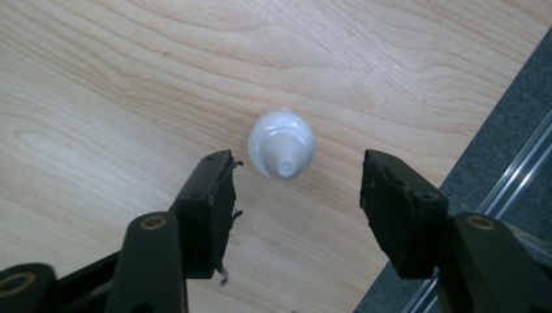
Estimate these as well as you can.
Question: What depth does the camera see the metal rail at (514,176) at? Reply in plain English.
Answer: 85.9 centimeters, roughly.

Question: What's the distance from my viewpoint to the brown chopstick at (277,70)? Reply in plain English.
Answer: I don't see the brown chopstick anywhere in the frame.

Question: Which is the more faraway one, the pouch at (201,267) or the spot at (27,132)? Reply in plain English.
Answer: No pouch in view, so I can't say.

